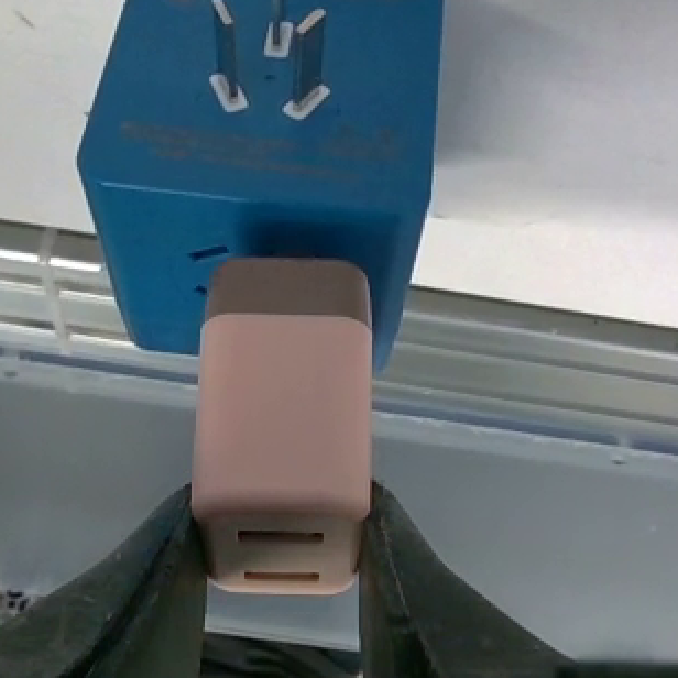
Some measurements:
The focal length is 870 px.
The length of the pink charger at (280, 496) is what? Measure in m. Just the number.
0.054
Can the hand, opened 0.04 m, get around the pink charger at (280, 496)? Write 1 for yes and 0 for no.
1
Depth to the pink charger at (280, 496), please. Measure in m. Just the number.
0.124
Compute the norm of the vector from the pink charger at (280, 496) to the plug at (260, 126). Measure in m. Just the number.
0.066
